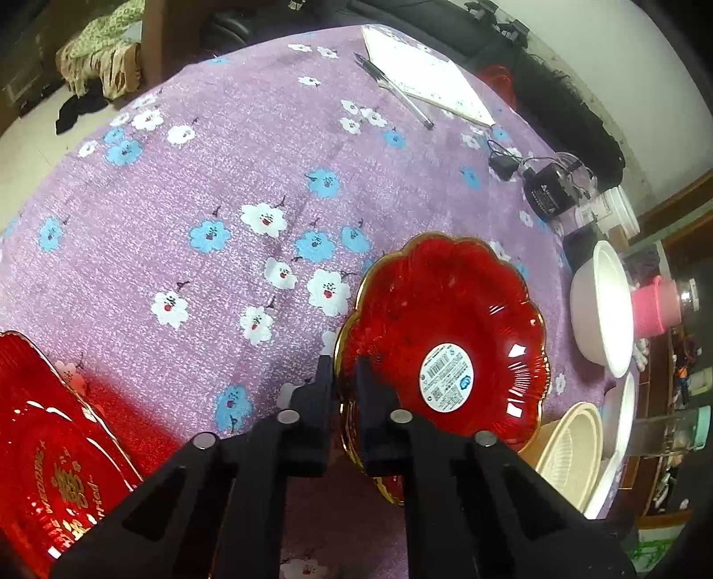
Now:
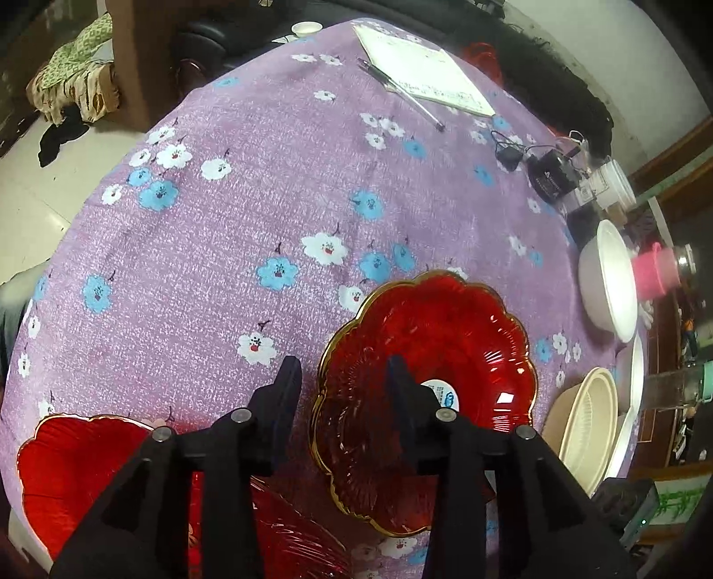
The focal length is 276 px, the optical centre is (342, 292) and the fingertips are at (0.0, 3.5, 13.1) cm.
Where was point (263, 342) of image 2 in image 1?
[177, 303]
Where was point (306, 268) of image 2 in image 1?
[238, 234]
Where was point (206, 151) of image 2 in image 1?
[177, 118]
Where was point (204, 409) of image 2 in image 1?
[110, 361]
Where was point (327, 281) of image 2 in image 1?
[256, 250]
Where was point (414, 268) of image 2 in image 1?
[368, 251]
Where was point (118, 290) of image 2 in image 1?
[68, 234]
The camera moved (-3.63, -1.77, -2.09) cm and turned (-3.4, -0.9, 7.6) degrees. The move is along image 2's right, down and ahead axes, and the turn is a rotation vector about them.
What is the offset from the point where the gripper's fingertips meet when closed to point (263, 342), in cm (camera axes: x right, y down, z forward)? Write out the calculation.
Same point in image 1: (177, 303)
Lens distortion: too large to triangulate
Depth ≈ 14.0 cm
Right of the camera ≈ -4.2 cm
Down from the camera ≈ 2.6 cm
From the fingertips = (right, down, depth) - fingertips = (-4.2, 2.6, 14.0) - (0.0, 3.5, 13.1) = (-4.2, -0.9, 0.9) cm
Would closing now pinch that exact spot? maybe
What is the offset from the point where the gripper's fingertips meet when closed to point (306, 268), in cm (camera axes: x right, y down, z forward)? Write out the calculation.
Same point in image 1: (238, 234)
Lens distortion: too large to triangulate
Depth ≈ 15.6 cm
Right of the camera = (x - centre x) * depth / focal length = (306 - 342) * 15.6 / 276 = -2.0 cm
Down from the camera = (y - centre y) * depth / focal length = (268 - 292) * 15.6 / 276 = -1.4 cm
From the fingertips = (right, down, depth) - fingertips = (-2.0, -1.4, 15.6) - (0.0, 3.5, 13.1) = (-2.0, -4.9, 2.5) cm
Would closing now pinch that exact spot? no
